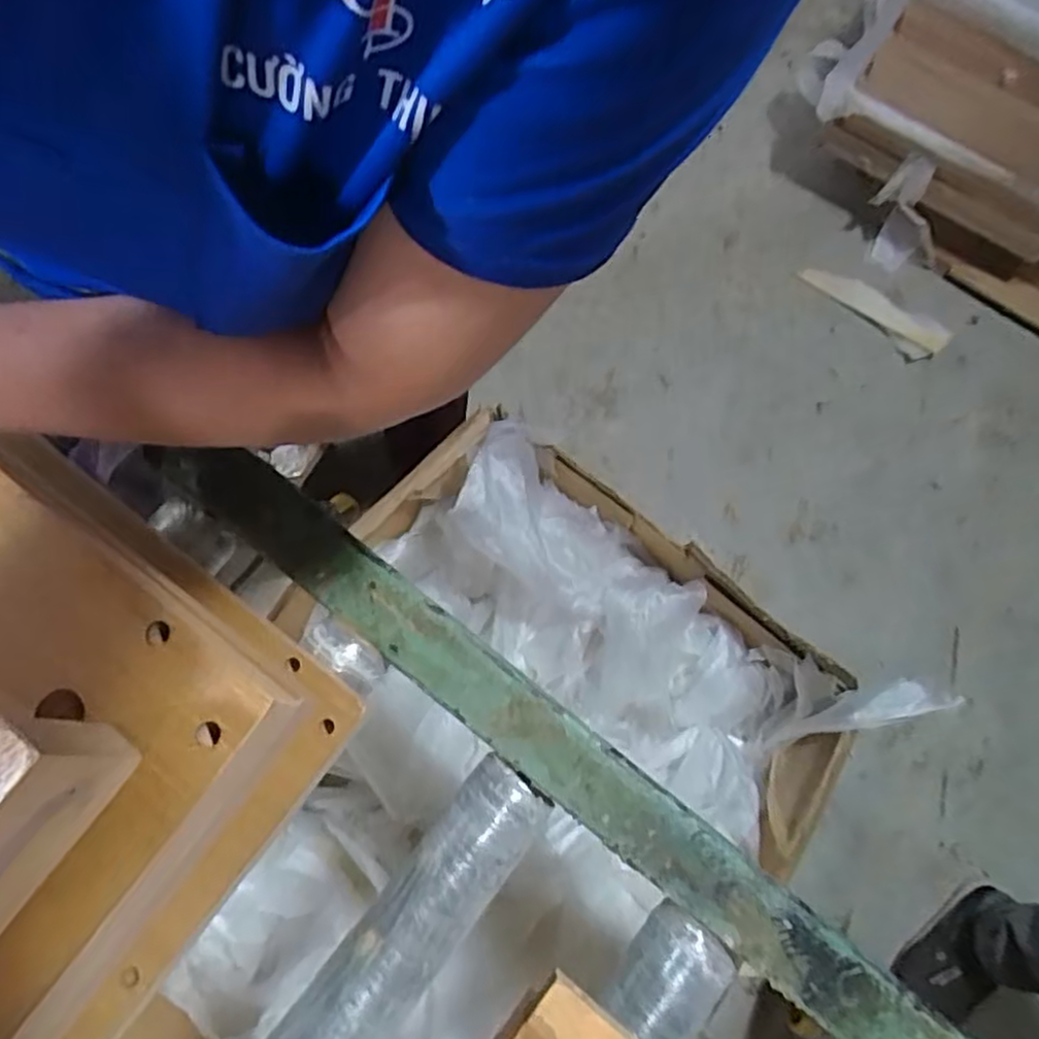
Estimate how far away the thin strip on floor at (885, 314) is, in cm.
134.1
